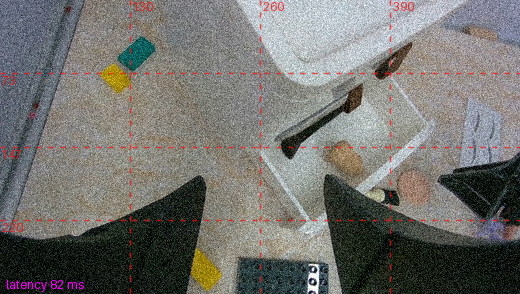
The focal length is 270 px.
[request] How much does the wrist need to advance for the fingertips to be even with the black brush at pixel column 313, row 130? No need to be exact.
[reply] 20 centimeters
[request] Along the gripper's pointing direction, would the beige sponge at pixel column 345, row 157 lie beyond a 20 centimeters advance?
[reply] no
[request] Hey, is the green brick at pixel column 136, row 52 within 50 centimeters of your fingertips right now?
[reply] yes
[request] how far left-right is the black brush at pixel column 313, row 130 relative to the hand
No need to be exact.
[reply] right by 8 centimeters
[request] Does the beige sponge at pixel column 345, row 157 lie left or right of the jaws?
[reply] right
